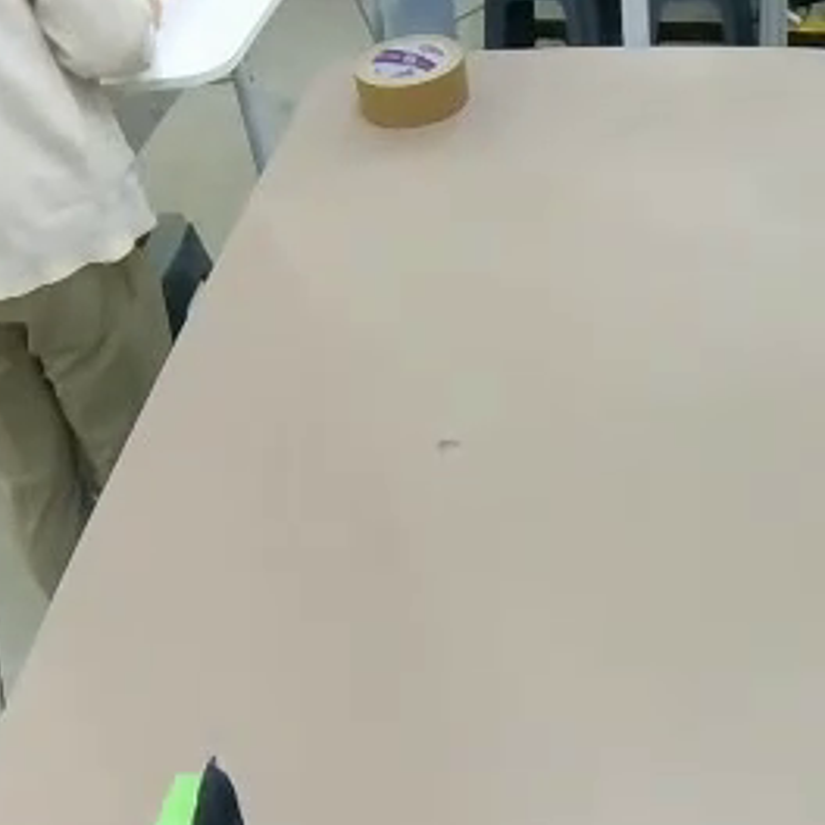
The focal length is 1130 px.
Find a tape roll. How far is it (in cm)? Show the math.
Pixel: (410, 79)
Edge pixels: (357, 81), (467, 81)
Span in the image = 467 − 357 = 110 px
Actual span ≈ 10.7 cm
Depth = focal length × actual span ÷ span in the image = 1130 × 10.7 ÷ 110 = 109.9 cm
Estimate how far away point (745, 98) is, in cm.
104.2
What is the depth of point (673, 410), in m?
0.768
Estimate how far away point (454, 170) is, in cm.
101.2
